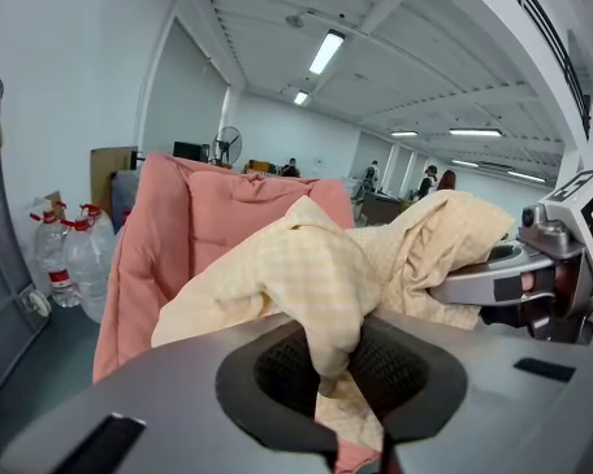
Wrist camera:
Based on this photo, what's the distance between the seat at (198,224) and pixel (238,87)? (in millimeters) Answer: 5927mm
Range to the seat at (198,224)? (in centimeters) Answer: 56.3cm
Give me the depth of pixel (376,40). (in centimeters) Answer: 145.6cm
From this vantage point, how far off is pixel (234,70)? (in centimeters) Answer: 364.5cm
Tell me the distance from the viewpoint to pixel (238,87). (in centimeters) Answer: 461.1cm
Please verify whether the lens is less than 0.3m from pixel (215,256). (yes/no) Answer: no
